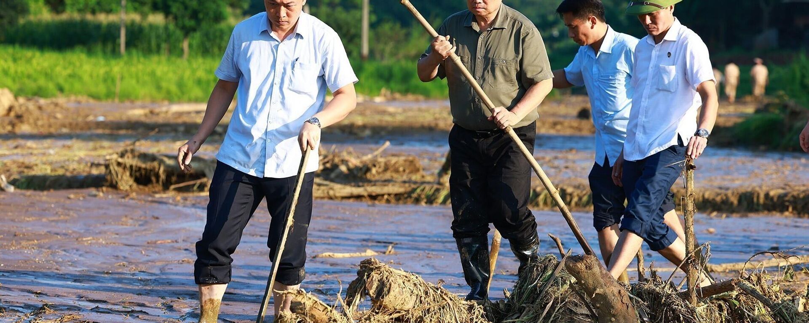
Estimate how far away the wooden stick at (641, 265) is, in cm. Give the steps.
Opposite edges: (639, 249), (643, 281)
True size ≈ 15.5 cm
Apparent size = √((643 - 639)² + (281 - 249)²) = 32 px
Focal length ≈ 1870 px
Depth = focal length · true size / apparent size = 1870 · 15.5 / 32 = 905.8 cm
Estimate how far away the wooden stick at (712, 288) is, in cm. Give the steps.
Opposite edges: (679, 296), (738, 280)
True size ≈ 26.3 cm
Apparent size = √((738 - 679)² + (296 - 280)²) = 61 px
Depth = focal length · true size / apparent size = 1870 · 26.3 / 61 = 806.2 cm
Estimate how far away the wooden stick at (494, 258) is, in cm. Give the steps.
Opposite edges: (498, 230), (487, 291)
True size ≈ 32.4 cm
Apparent size = √((498 - 487)² + (291 - 230)²) = 62 px
Depth = focal length · true size / apparent size = 1870 · 32.4 / 62 = 977.2 cm
